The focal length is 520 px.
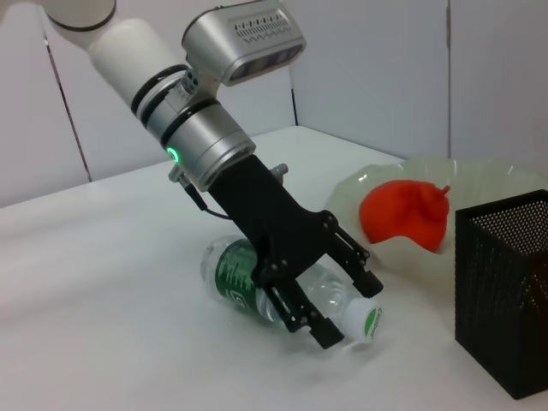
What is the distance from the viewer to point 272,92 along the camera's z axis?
1000 millimetres

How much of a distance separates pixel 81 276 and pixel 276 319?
0.899ft

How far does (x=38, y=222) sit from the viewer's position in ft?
2.48

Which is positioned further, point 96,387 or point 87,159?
point 87,159

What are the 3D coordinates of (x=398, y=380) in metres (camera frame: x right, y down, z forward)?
(0.086, 0.126, 0.380)

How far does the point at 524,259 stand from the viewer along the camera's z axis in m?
0.30

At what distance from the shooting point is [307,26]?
0.90m

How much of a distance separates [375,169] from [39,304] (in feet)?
1.30

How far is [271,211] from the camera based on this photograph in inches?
14.57

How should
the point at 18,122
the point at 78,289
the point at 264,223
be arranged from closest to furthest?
the point at 264,223 < the point at 78,289 < the point at 18,122

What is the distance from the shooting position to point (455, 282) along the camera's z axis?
1.262ft

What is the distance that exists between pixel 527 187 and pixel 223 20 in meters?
0.36

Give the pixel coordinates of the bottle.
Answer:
(248,274)

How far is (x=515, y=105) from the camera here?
1.917ft

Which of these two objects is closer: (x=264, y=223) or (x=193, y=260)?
(x=264, y=223)

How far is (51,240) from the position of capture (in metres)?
0.69

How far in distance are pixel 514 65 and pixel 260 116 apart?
0.53m

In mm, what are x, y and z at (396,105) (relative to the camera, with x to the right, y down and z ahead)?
(170, -148, 762)
